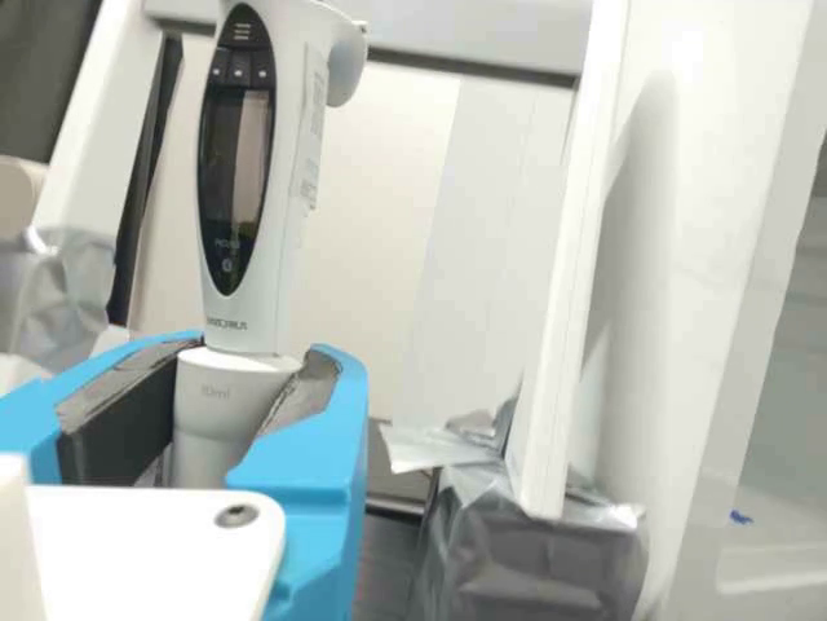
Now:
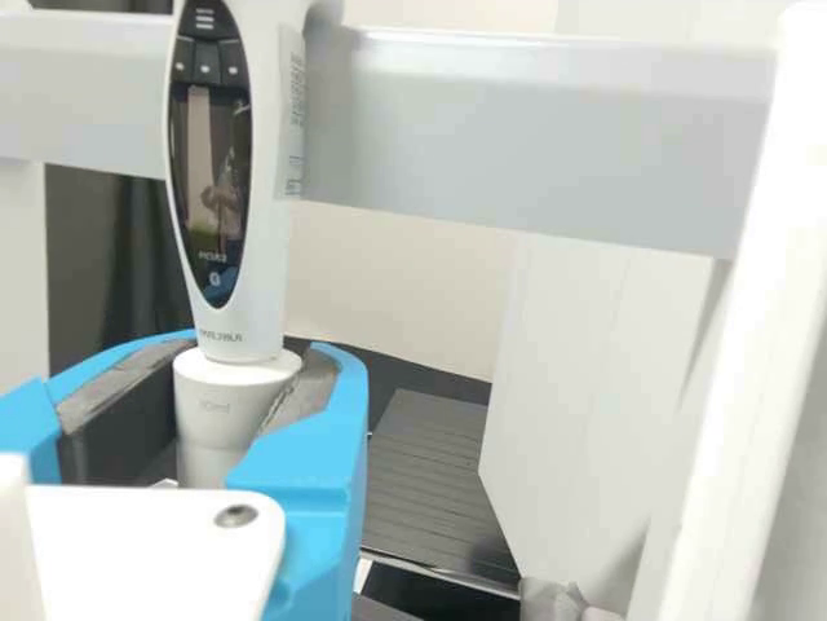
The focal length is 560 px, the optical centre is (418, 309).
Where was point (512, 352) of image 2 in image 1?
[426, 307]
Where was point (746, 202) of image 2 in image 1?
[585, 47]
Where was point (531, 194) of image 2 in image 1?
[491, 41]
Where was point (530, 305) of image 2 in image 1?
[442, 263]
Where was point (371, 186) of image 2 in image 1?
[406, 35]
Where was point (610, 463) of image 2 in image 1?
[510, 311]
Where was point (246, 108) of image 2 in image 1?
moved
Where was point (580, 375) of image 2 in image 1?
[486, 276]
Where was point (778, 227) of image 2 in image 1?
[599, 52]
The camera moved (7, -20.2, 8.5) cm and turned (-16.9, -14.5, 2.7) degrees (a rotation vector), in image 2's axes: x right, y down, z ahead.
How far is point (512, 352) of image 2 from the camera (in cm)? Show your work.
Match in image 1: (426, 307)
Lens distortion: small
Corrected for the turn = (426, 307) rotated by (16.9, 14.5, -2.7) degrees = (572, 128)
Shift in y = 128 - 352 = -224 px
Pixels from centre = 128 - 309 = -181 px
Depth = (focal length × move down - pixels from centre × move ahead) / shift = (560 × (-20.2) - (-181) × 8.5) / (-224) = (-11312 - (-1538.5)) / (-224) = -9773.5 / (-224) = 43.6 cm
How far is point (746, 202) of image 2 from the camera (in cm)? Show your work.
Match in image 1: (585, 47)
Lens distortion: small
Corrected for the turn = (585, 47) rotated by (16.9, 14.5, -2.7) degrees = (800, -271)
Shift in y = -271 - 202 = -473 px
Pixels from centre = -271 - 309 = -580 px
Depth = (focal length × move down - pixels from centre × move ahead) / shift = (560 × (-20.2) - (-580) × 8.5) / (-473) = (-11312 - (-4930)) / (-473) = -6382 / (-473) = 13.5 cm
